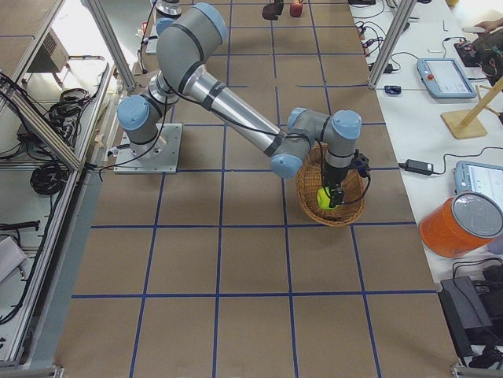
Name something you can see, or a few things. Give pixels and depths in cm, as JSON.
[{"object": "wicker basket", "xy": [310, 177], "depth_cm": 114.4}, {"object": "black power adapter", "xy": [421, 167], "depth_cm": 125.0}, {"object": "wooden stand", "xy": [464, 124], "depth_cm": 136.7}, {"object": "orange bucket", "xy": [457, 225], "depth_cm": 92.8}, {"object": "small blue device", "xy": [389, 89], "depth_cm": 149.8}]
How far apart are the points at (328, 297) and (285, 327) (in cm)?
16.7
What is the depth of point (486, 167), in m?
1.24
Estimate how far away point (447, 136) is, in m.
1.36
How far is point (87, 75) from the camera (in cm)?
246.7
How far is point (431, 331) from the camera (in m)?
0.89
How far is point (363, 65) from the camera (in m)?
1.50
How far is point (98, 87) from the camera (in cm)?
235.1
